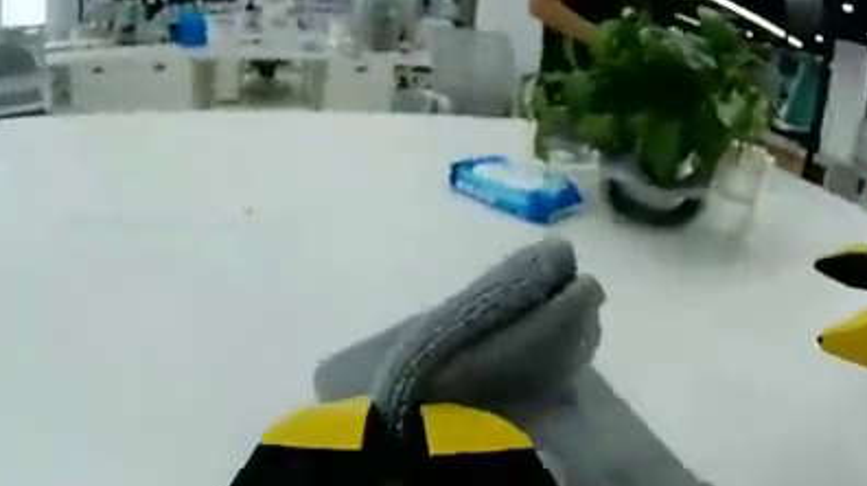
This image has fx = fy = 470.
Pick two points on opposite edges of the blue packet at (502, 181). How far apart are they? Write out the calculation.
True size ≈ 18.5 cm
Endpoints: (454, 164), (577, 208)
Size in pixels = √((577 - 454)² + (208 - 164)²) = 131 px
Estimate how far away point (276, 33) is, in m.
3.185
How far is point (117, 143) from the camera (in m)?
0.733
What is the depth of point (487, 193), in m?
0.615
